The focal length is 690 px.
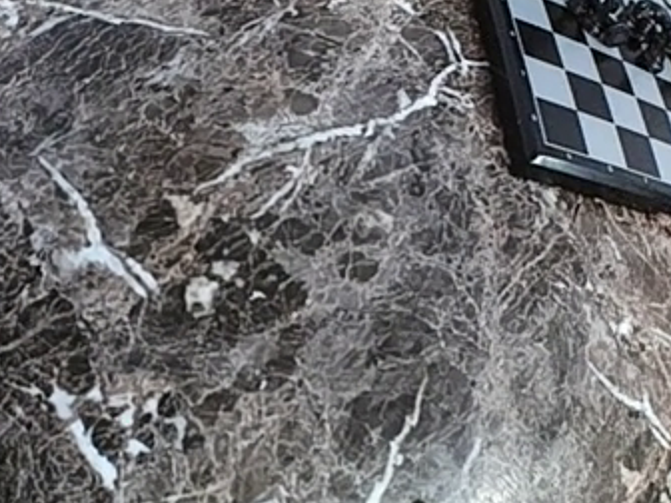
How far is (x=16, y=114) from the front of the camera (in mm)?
253

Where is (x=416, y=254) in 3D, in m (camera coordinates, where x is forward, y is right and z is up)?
(0.306, 0.036, -0.002)

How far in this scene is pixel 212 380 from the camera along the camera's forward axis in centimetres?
24.3

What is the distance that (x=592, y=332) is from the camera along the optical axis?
33.3cm

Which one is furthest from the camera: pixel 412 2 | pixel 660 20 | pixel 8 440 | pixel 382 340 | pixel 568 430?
pixel 660 20

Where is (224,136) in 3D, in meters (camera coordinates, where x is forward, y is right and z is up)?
(0.290, -0.048, 0.049)

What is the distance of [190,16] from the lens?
313 millimetres

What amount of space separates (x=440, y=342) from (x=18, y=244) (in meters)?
0.18

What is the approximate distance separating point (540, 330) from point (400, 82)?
144 millimetres

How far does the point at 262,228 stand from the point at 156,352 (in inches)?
2.74

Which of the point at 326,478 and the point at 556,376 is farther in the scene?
the point at 556,376

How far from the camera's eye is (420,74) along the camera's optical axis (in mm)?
360

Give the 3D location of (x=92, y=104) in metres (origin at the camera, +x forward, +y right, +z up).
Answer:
(0.270, -0.101, 0.061)

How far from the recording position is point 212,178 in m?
0.28

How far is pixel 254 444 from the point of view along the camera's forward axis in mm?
240

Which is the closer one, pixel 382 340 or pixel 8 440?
pixel 8 440

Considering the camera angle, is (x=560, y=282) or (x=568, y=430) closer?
(x=568, y=430)

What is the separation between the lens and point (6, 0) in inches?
10.74

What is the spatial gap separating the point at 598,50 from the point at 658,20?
8.3cm

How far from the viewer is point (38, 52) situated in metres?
0.27

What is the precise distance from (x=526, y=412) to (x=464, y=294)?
6.0 centimetres

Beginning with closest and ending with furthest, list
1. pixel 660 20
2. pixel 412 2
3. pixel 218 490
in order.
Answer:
pixel 218 490
pixel 412 2
pixel 660 20

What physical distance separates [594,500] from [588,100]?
22.6cm
